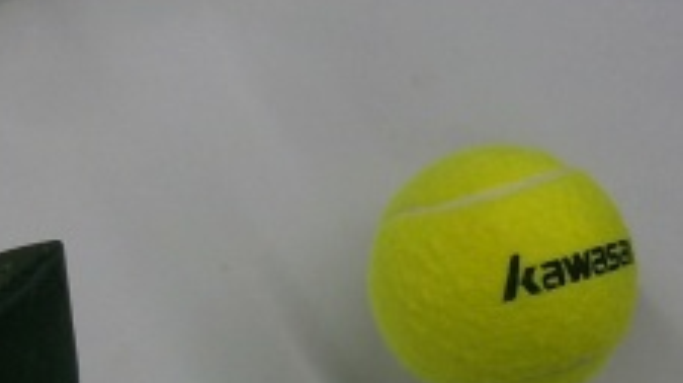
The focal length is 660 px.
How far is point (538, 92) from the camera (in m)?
0.235
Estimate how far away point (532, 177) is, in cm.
14.9
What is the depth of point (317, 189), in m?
0.214
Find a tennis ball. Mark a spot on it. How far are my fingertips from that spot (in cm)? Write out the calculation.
Where the fingertips would meet: at (387, 275), depth ≈ 11.2 cm
Tennis ball: at (505, 256), depth ≈ 13.9 cm
Forward = object depth - fingertip depth = 13.9 - 11.2 = 2.7 cm
Right of the fingertips ≈ 2.7 cm
Down from the fingertips ≈ -0.2 cm
Total distance = √(forward² + right² + down²) = √(2.7² + 2.7² + (-0.2)²) = 3.8 cm
